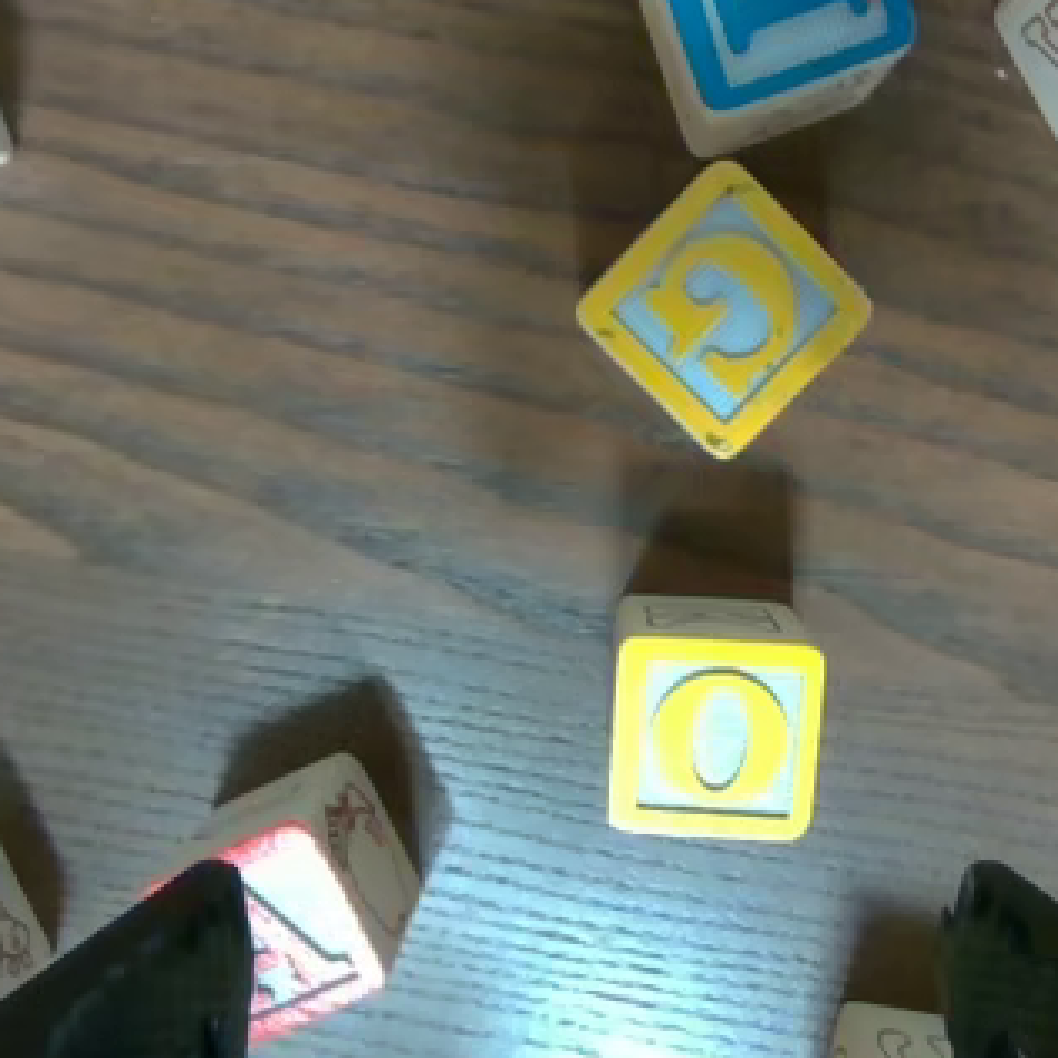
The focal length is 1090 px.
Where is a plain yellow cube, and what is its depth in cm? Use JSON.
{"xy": [718, 718], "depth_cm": 15.7}
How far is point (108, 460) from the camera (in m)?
0.184
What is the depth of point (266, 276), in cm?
17.9
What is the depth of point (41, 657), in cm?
18.9
